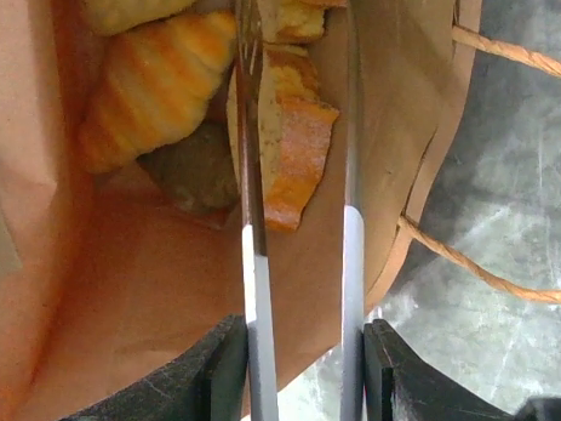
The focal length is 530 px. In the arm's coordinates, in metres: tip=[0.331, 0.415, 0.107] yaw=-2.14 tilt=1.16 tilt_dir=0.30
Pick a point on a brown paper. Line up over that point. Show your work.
Brown paper: pixel (38, 339)
Where the gripper would land: (531, 288)
Offset right in the picture: about -0.140 m
Offset up in the picture: about -0.036 m
Picture right, in the arm's axes = (cos(yaw), sin(yaw)) = (cos(-2.14), sin(-2.14)) = (-0.539, -0.842)
Picture up, in the arm's axes = (-sin(yaw), cos(yaw)) = (0.842, -0.539)
Move = offset right * picture right + offset up * picture up = -0.140 * (-0.539, -0.842) + (-0.036) * (0.842, -0.539) = (0.045, 0.137) m
New position = tip + move = (0.331, 0.415) + (0.045, 0.137) = (0.376, 0.552) m
Length of the move = sqrt(0.045^2 + 0.137^2) = 0.144 m
Lined up before the move (within 0.02 m)? 0.144 >= 0.02, so no
